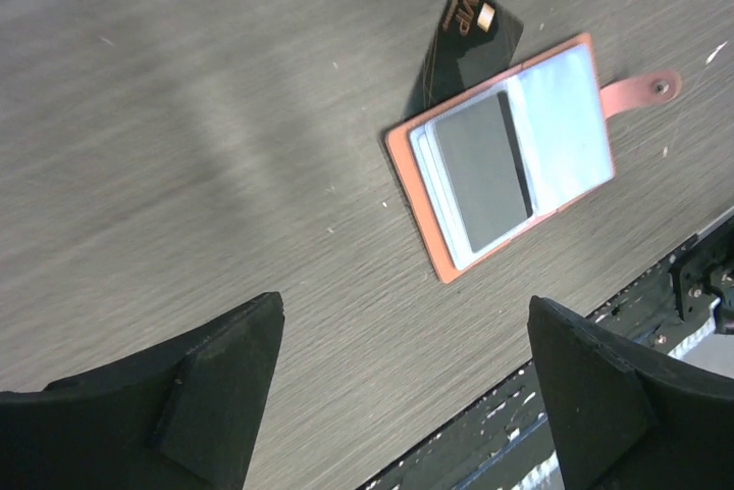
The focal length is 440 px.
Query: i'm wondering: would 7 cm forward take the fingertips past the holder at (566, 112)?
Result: No
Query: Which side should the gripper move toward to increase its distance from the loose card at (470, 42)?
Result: Left
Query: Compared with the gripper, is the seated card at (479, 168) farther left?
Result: No
